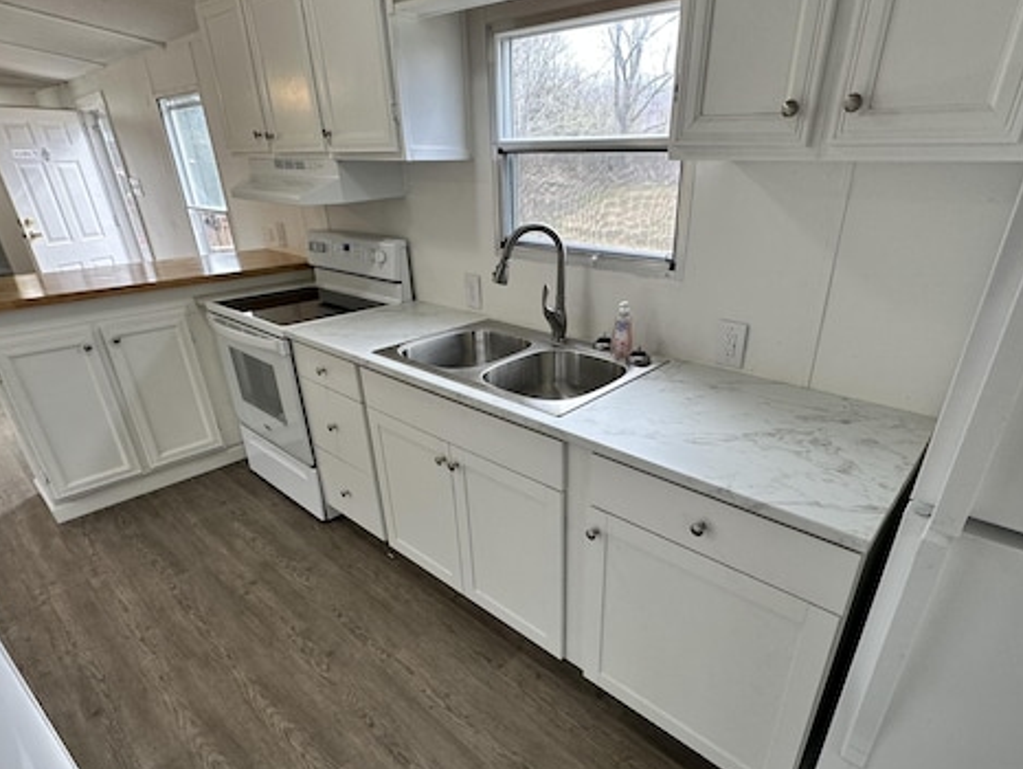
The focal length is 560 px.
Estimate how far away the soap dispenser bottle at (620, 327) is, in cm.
169.4
